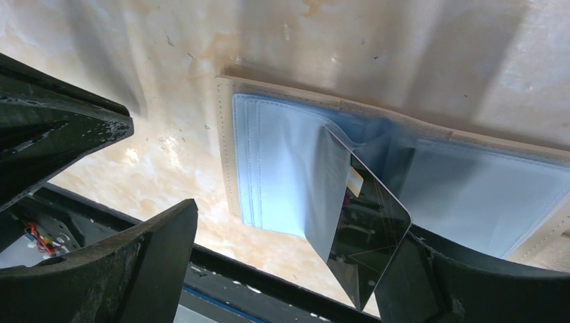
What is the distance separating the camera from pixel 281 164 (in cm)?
15.3

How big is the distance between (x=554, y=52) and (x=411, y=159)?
0.055 metres

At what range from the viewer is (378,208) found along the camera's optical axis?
109 mm

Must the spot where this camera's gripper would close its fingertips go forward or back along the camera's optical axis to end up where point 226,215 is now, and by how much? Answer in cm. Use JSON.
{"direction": "forward", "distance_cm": 6.1}

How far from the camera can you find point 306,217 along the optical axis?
16.5 centimetres

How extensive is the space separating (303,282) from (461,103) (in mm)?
180

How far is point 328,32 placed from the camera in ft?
0.353

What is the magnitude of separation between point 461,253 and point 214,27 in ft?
0.398

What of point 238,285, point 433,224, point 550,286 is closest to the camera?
point 550,286

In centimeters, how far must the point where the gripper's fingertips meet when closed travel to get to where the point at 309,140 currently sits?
3.7

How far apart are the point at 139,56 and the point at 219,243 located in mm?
154

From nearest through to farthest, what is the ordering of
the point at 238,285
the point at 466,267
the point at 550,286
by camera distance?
the point at 550,286 < the point at 466,267 < the point at 238,285

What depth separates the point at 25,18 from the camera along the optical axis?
0.157 metres

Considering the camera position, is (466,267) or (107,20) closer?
(466,267)

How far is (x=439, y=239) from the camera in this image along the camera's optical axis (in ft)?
0.308

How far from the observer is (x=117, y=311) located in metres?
0.077

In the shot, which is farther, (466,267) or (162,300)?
(162,300)

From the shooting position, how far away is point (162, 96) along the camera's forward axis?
0.517 ft

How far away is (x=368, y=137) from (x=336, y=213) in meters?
0.037

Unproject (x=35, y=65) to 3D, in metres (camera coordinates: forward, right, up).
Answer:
(0.179, -0.155, 0.061)

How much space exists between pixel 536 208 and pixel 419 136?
0.195ft

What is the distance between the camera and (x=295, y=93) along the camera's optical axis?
5.02 inches

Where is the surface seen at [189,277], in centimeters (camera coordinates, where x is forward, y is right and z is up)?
(30.7, -10.2, -12.1)

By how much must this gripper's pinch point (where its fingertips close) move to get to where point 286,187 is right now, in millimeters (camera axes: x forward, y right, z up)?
(13, 4, 7)

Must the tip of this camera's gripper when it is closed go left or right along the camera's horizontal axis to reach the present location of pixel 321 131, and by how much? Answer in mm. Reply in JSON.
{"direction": "right", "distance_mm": 20}

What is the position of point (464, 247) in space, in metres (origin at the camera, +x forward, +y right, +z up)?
(0.087, 0.054, -0.025)

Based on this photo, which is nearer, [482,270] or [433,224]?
[482,270]
